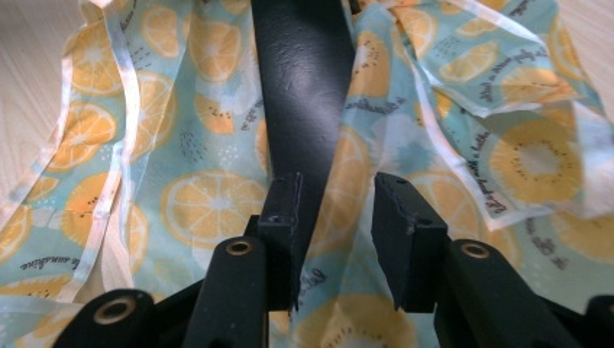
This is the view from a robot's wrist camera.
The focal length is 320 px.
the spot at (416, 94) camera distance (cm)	18.1
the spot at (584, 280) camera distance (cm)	14.2
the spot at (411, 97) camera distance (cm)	17.9
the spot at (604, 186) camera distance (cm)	14.3
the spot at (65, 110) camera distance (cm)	21.5
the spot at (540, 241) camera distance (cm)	15.8
